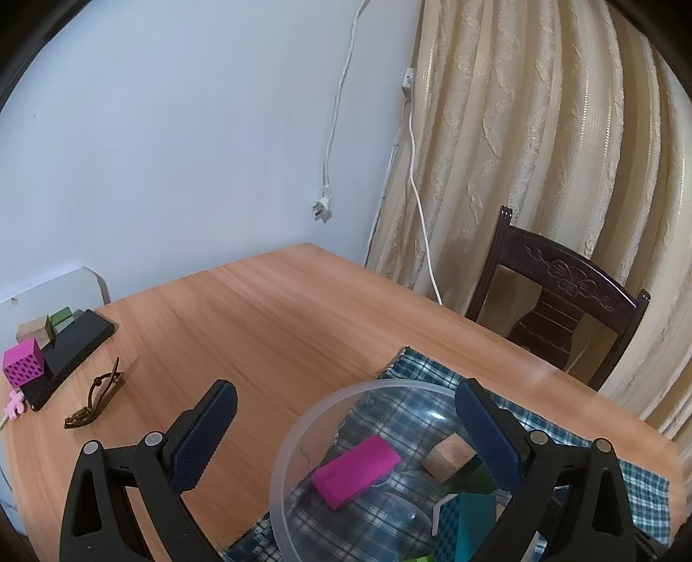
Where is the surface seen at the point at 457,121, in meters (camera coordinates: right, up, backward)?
(0.280, 0.467, -0.521)

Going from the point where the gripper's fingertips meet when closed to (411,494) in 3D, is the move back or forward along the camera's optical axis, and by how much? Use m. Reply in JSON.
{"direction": "forward", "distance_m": 0.040}

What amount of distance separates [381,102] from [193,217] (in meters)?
0.561

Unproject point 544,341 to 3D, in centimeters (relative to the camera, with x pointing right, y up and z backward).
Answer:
(40.4, -7.6, -43.5)

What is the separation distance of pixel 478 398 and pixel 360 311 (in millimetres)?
310

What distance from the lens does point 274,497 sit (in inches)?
5.00

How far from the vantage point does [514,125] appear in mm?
440

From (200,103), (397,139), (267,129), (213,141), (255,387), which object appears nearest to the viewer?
(255,387)

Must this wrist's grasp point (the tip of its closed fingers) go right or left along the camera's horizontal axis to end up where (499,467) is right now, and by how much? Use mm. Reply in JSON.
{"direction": "right", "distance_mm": 50}

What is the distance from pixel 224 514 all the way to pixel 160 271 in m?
0.373

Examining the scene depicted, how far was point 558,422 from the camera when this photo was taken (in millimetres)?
257

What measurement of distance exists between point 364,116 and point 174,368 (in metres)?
0.663

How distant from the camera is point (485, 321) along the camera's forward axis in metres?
0.653

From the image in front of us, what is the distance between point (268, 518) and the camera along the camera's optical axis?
13.3cm

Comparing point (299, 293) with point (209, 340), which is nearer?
point (209, 340)

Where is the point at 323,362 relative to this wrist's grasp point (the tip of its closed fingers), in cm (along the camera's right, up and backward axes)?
(-2.6, -3.0, -16.0)

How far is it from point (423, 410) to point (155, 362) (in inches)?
11.21

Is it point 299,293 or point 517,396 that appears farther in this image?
point 299,293

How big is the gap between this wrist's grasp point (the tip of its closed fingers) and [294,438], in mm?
80

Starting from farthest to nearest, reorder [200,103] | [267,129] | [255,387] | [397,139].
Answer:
[397,139] > [267,129] > [200,103] > [255,387]

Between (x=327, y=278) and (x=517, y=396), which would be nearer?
(x=517, y=396)

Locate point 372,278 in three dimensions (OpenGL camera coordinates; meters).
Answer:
(0.046, 0.049, -0.504)

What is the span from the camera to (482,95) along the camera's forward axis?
0.476m

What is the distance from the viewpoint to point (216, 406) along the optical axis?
8.3cm

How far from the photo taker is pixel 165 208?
317 millimetres

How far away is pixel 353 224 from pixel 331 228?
94 millimetres

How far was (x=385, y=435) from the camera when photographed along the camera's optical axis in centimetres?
22.0
